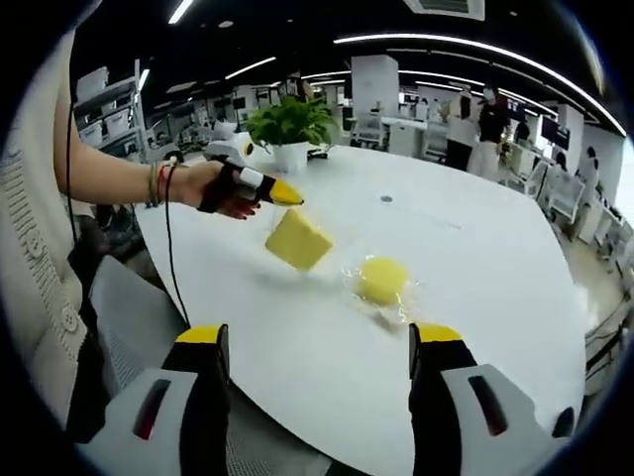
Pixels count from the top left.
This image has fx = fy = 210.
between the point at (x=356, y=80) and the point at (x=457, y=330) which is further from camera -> the point at (x=356, y=80)
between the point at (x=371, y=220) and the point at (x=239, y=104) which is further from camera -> the point at (x=239, y=104)
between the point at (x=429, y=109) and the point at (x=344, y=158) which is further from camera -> the point at (x=429, y=109)
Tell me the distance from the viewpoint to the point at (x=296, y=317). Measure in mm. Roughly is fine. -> roughly 316 mm
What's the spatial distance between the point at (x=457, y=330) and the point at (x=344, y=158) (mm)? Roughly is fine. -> roughly 958 mm
